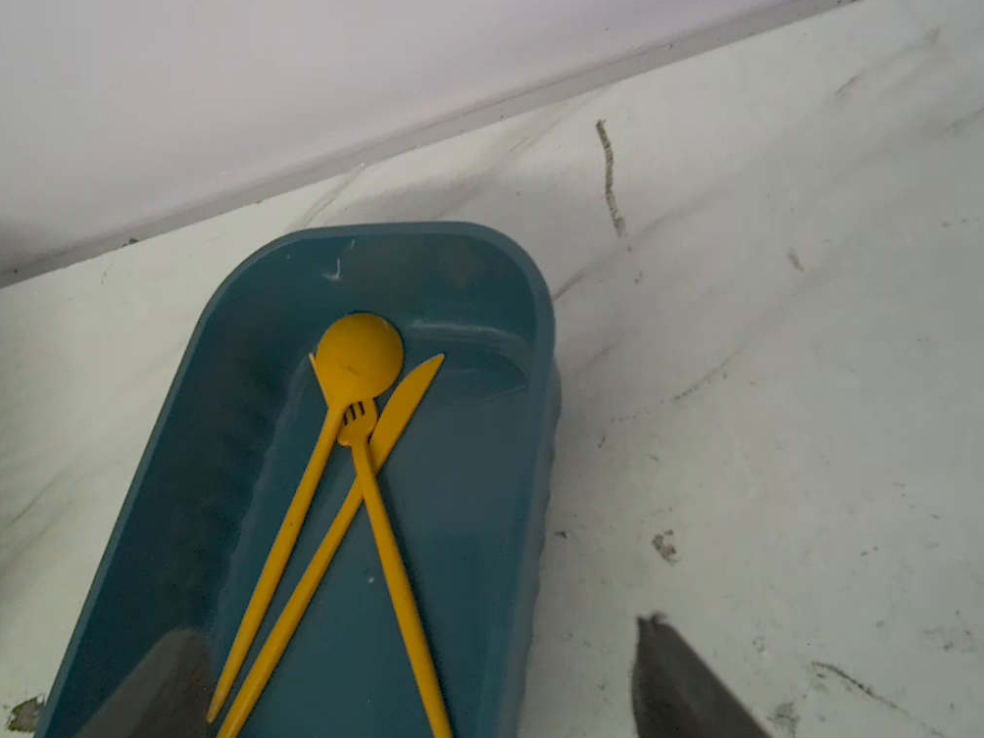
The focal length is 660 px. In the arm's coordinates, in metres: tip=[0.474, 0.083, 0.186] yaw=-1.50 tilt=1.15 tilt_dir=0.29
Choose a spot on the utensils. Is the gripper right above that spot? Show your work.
Utensils: at (359, 489)
Spot straight below the gripper: (623, 734)
Offset right in the image: about -0.095 m
Offset up in the image: about 0.088 m
Image right, in the arm's axes = (cos(yaw), sin(yaw)) = (cos(-1.50), sin(-1.50)) = (0.071, -0.997)
Image up, in the arm's axes = (-sin(yaw), cos(yaw)) = (0.997, 0.071)
Move = offset right * image right + offset up * image up = -0.095 * (0.071, -0.997) + 0.088 * (0.997, 0.071) = (0.081, 0.101) m
New position = tip + move = (0.474, 0.083) + (0.081, 0.101) = (0.555, 0.184) m
Length of the move = sqrt(0.081^2 + 0.101^2) = 0.129 m
Lined up (within 0.02 m)? 0.129 >= 0.02, so no
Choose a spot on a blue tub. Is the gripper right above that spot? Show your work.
Blue tub: at (194, 427)
Spot straight below the gripper: (623, 734)
Offset right in the image: about -0.158 m
Offset up in the image: about 0.111 m
Image right, in the arm's axes = (cos(yaw), sin(yaw)) = (cos(-1.50), sin(-1.50)) = (0.071, -0.997)
Image up, in the arm's axes = (-sin(yaw), cos(yaw)) = (0.997, 0.071)
Move = offset right * image right + offset up * image up = -0.158 * (0.071, -0.997) + 0.111 * (0.997, 0.071) = (0.099, 0.165) m
New position = tip + move = (0.474, 0.083) + (0.099, 0.165) = (0.573, 0.248) m
Length of the move = sqrt(0.099^2 + 0.165^2) = 0.192 m
Lined up (within 0.02 m)? 0.192 >= 0.02, so no
